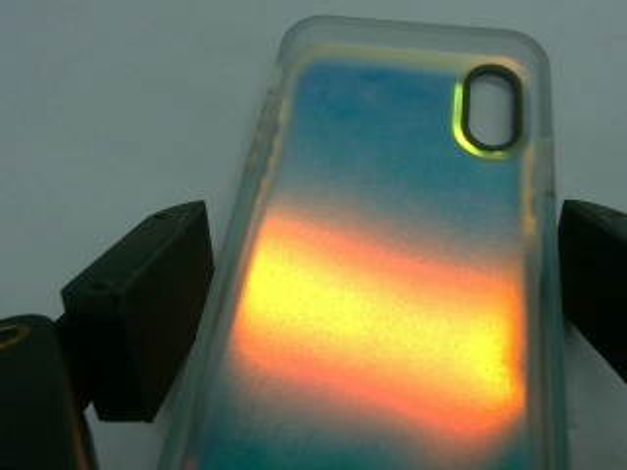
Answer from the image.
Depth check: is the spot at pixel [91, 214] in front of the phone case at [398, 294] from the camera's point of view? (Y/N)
N.
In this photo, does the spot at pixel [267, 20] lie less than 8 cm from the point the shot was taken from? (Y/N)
N.
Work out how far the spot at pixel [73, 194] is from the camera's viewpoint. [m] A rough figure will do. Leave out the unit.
0.12
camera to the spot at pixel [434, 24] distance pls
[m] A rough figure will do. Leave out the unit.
0.13
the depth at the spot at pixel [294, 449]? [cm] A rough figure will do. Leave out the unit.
8
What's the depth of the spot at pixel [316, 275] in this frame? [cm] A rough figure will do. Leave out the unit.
9
